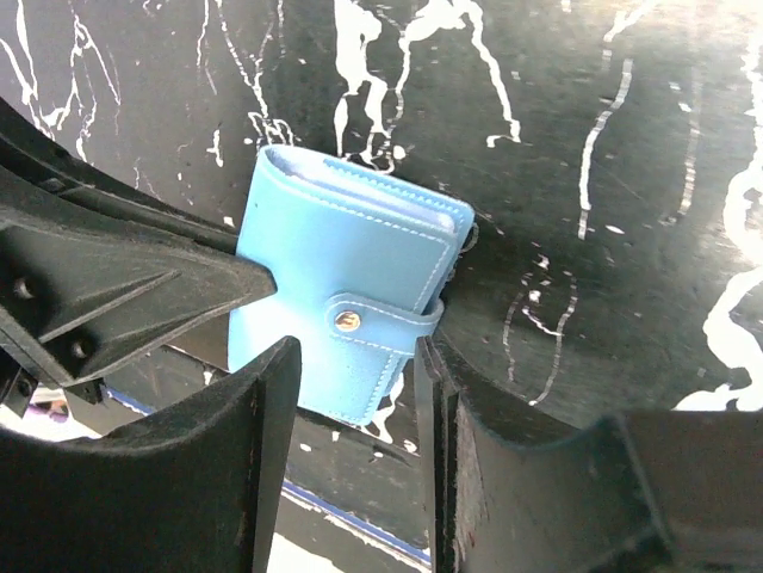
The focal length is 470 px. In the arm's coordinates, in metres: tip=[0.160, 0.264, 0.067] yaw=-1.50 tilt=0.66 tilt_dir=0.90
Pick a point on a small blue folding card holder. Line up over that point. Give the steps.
Small blue folding card holder: at (359, 245)
Going straight down, the gripper lands at: (397, 306)
Offset right in the picture ~ -0.011 m
Offset up in the picture ~ 0.025 m
Picture right, in the arm's axes = (cos(yaw), sin(yaw)) = (cos(-1.50), sin(-1.50)) = (0.071, -0.997)
Picture up, in the arm's axes = (-sin(yaw), cos(yaw)) = (0.997, 0.071)
Move = offset right * picture right + offset up * picture up = -0.011 * (0.071, -0.997) + 0.025 * (0.997, 0.071) = (0.024, 0.013) m
New position = tip + move = (0.160, 0.264) + (0.024, 0.013) = (0.184, 0.277) m
Length of the move = sqrt(0.024**2 + 0.013**2) = 0.027 m
Lined up before moving (within 0.02 m)? 0.027 >= 0.02, so no
